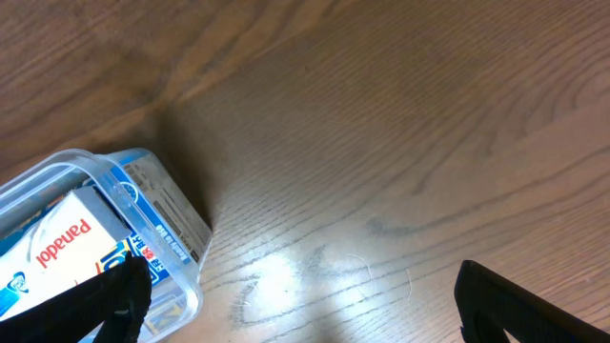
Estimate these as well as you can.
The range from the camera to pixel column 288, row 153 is 28 centimetres.
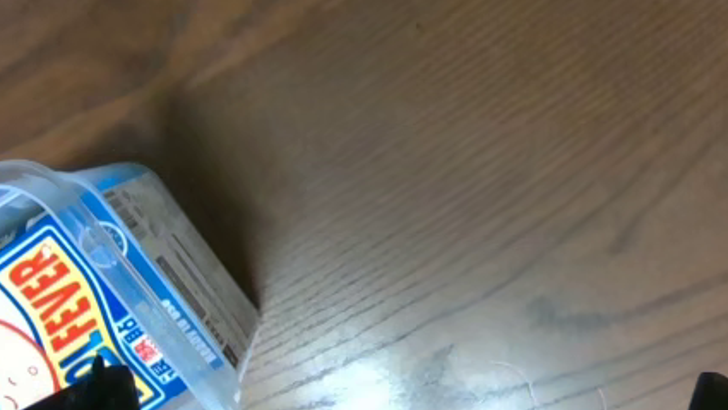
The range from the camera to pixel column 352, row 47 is 27 centimetres.
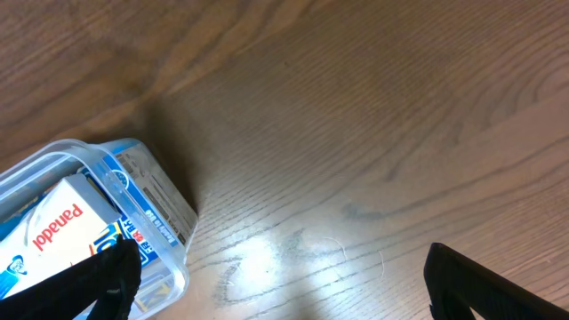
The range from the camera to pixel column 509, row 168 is 30 centimetres.
